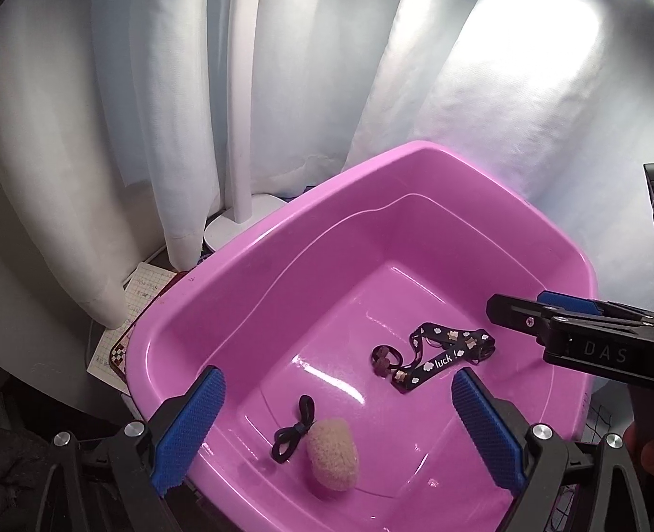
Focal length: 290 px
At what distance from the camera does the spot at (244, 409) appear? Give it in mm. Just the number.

270

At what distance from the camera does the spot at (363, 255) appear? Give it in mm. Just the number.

334

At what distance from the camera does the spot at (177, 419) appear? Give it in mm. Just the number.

72

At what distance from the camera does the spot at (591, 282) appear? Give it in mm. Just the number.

202

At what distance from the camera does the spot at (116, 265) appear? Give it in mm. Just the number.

319

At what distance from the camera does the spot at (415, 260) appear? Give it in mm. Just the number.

392

